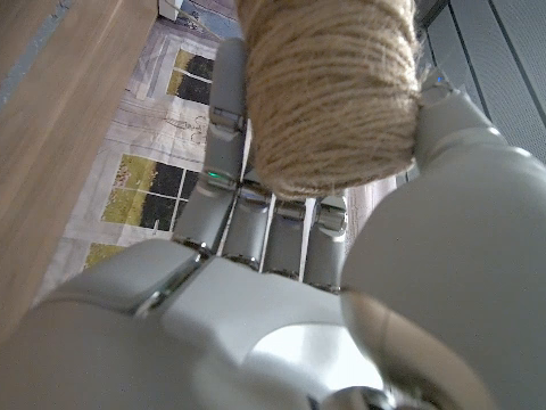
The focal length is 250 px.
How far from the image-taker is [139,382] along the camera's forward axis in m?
0.05

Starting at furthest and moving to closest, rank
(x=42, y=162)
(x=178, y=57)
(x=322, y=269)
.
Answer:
(x=178, y=57)
(x=42, y=162)
(x=322, y=269)

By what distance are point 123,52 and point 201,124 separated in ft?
0.66

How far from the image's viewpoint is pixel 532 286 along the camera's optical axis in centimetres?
3.6

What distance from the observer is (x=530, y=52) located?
1.14 meters

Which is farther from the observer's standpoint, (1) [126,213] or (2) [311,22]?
(1) [126,213]

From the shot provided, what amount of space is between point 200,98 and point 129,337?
756 mm

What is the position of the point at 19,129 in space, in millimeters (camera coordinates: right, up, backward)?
(-308, 85, -360)

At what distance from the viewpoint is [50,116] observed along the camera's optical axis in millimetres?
415

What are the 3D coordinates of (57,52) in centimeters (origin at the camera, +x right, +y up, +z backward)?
(-29.3, 19.3, -39.9)

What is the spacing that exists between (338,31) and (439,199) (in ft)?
0.18

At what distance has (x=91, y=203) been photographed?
1.826ft

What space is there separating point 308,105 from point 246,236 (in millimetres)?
58

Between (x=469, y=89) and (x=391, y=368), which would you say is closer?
(x=391, y=368)

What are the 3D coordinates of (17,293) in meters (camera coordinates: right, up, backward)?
(-0.371, -0.121, -0.423)

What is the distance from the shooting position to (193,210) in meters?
0.10

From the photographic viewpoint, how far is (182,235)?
0.10 meters

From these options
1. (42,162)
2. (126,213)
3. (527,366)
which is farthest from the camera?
(126,213)

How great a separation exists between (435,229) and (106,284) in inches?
2.91

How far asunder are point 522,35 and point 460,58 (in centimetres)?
35.7

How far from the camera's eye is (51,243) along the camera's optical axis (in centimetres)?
48.9

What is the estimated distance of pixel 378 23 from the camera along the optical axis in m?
0.08

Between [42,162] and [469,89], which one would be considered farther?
[469,89]
